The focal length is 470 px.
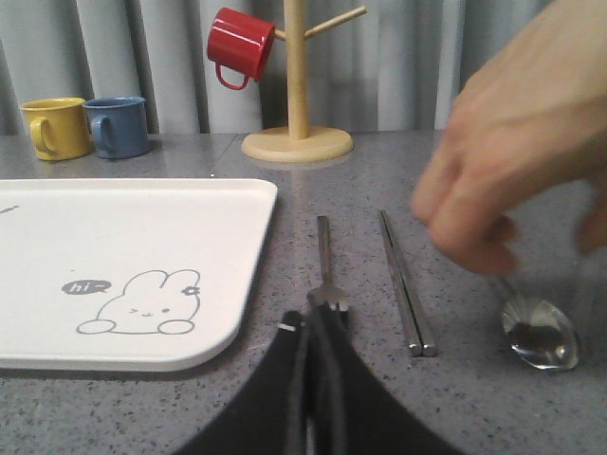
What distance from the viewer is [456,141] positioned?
197 millimetres

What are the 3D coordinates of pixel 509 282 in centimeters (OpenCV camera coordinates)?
(13.6, 4.3, 30.5)

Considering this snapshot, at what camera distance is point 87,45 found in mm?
667

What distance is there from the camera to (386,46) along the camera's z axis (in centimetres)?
65.0

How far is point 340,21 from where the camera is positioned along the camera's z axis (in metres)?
0.562

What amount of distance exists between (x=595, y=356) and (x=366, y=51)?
20.69 inches

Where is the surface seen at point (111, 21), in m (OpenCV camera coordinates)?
(-0.264, -0.272, 0.657)

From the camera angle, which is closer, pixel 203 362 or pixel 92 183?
pixel 203 362

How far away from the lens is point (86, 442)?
0.200 metres

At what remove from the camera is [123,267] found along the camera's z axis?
33.4 cm

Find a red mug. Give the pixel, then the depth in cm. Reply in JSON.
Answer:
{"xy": [242, 45], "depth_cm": 56.3}

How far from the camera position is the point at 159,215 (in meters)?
0.419

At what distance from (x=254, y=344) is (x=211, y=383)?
3.3cm

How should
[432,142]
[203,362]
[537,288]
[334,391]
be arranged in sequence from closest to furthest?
[334,391]
[203,362]
[537,288]
[432,142]

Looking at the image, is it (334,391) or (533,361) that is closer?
(334,391)

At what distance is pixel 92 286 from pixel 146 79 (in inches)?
18.63

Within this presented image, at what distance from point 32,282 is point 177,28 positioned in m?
0.468

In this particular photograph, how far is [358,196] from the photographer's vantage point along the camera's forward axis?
17.87 inches
